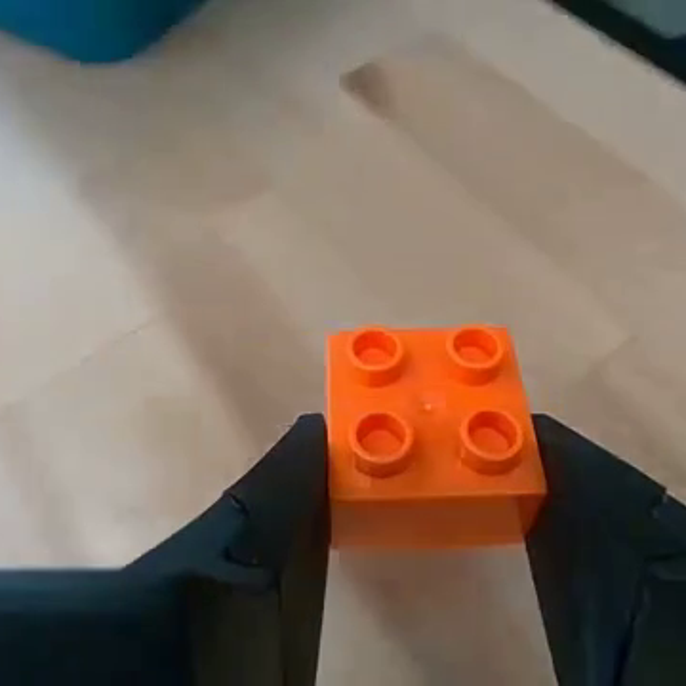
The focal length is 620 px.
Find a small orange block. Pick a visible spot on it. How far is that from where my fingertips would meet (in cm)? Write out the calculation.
Where the fingertips would meet: pixel (416, 457), depth ≈ 11.0 cm
Small orange block: pixel (437, 475), depth ≈ 8.9 cm
Forward = object depth - fingertip depth = 8.9 - 11.0 = -2.1 cm
Right of the fingertips ≈ 0.1 cm
Down from the fingertips ≈ -0.1 cm
Distance = sqrt(forward^2 + right^2 + down^2) = sqrt((-2.1)^2 + 0.1^2 + (-0.1)^2) = 2.1 cm
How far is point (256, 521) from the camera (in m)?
0.069
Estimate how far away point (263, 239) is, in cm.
17.5
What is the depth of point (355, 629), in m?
0.122
